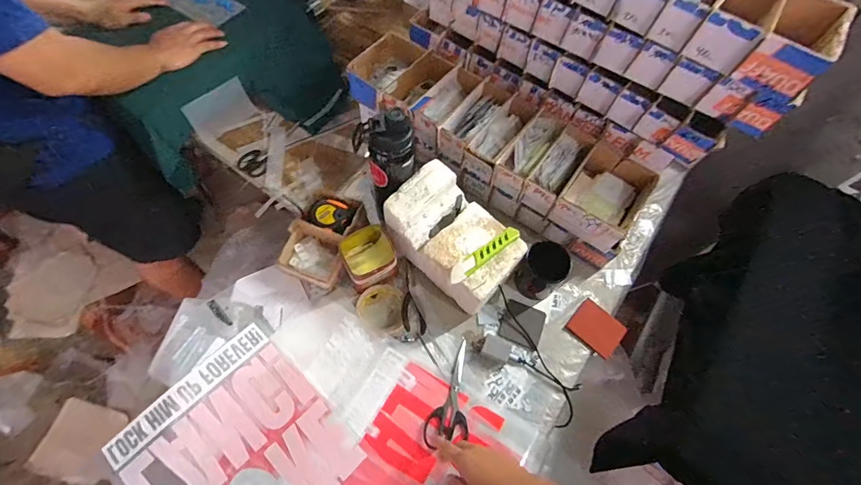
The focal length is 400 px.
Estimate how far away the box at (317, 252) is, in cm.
74.3
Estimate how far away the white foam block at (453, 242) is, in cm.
72.4
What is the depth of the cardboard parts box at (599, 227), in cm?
72.6
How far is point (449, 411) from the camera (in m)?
0.675
